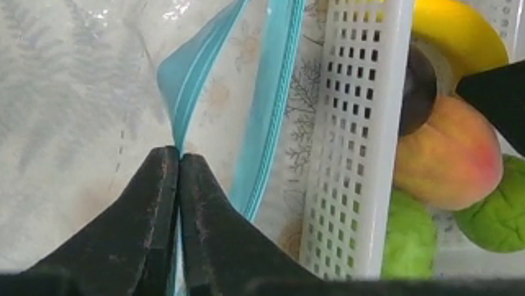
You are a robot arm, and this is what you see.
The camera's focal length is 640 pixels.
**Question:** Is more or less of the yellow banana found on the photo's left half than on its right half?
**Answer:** less

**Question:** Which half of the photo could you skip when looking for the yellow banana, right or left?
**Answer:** left

